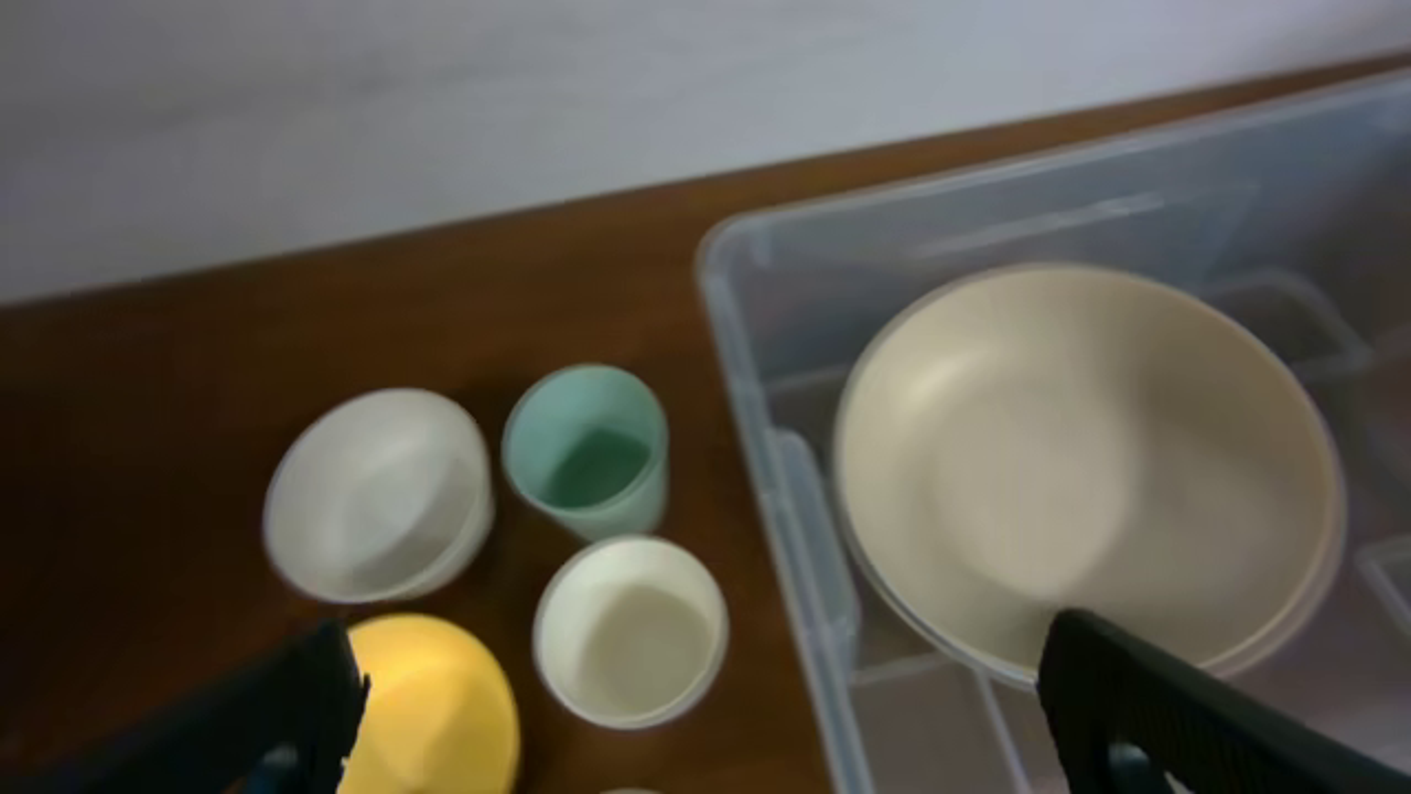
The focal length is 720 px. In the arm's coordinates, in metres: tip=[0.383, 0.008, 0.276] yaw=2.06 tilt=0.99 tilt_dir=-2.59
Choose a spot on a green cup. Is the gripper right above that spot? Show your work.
Green cup: at (585, 428)
Going straight down, the gripper lands at: (760, 773)
Gap right in the picture ≈ -0.086 m
Gap up in the picture ≈ 0.158 m
Picture right, in the arm's axes = (cos(yaw), sin(yaw)) = (cos(2.06), sin(2.06)) = (-0.470, 0.883)
Picture up, in the arm's axes = (-sin(yaw), cos(yaw)) = (-0.883, -0.470)
Move = gap right × picture right + gap up × picture up = -0.086 × (-0.470, 0.883) + 0.158 × (-0.883, -0.470) = (-0.099, -0.150) m
New position = tip + move = (0.383, 0.008) + (-0.099, -0.150) = (0.284, -0.142) m
Length of the move = √((-0.099)² + (-0.150)²) = 0.180 m
Lined up (within 0.02 m)? 0.180 ≥ 0.02, so no
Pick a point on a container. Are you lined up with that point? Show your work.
Container: at (1242, 206)
Going straight down, the gripper lands at: (760, 773)
Gap right in the picture ≈ 0.267 m
Gap up in the picture ≈ 0.266 m
Picture right, in the arm's axes = (cos(yaw), sin(yaw)) = (cos(2.06), sin(2.06)) = (-0.470, 0.883)
Picture up, in the arm's axes = (-sin(yaw), cos(yaw)) = (-0.883, -0.470)
Move = gap right × picture right + gap up × picture up = 0.267 × (-0.470, 0.883) + 0.266 × (-0.883, -0.470) = (-0.360, 0.111) m
New position = tip + move = (0.383, 0.008) + (-0.360, 0.111) = (0.023, 0.119) m
Length of the move = √((-0.360)² + 0.111²) = 0.377 m
Lined up (within 0.02 m)? 0.377 ≥ 0.02, so no
